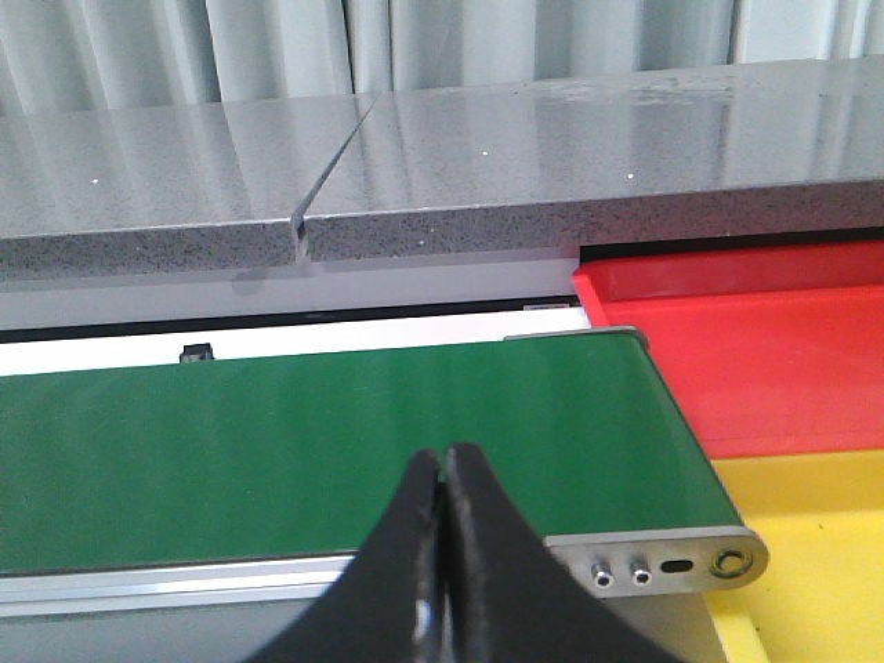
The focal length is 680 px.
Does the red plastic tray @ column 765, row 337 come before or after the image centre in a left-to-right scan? after
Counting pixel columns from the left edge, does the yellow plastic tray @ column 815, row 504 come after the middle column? yes
